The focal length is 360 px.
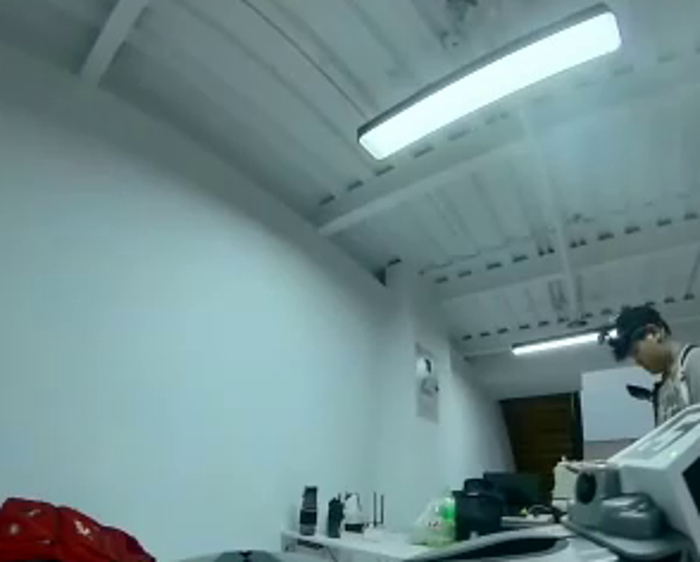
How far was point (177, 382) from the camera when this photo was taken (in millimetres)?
1290

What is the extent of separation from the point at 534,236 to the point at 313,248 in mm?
1804

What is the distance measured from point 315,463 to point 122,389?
1.198m

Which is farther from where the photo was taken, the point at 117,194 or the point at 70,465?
the point at 117,194

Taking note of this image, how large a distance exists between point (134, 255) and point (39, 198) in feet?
1.441

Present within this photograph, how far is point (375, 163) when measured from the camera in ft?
7.715

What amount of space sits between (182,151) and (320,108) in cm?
75.8

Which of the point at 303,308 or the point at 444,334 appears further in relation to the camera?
the point at 444,334

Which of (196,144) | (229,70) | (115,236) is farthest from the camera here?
(196,144)

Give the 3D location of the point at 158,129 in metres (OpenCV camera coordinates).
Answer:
(-0.894, -0.815, 1.656)

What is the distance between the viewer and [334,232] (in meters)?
2.622

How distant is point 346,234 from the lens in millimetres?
2865

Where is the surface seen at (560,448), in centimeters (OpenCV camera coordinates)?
(346.1, 235.7, 524.2)

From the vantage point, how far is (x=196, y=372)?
4.533ft

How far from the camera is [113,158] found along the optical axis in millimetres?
1373

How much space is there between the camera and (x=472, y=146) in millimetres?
2112

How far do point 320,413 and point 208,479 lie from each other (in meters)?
0.867

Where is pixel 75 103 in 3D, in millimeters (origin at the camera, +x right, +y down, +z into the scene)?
(-1115, -881, 1291)

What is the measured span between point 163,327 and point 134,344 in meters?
0.156

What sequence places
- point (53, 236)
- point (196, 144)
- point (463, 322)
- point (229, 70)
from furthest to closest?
point (463, 322), point (196, 144), point (229, 70), point (53, 236)

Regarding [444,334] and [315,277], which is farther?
[444,334]

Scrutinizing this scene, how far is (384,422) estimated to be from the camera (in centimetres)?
258.4

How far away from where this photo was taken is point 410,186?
228.2 cm
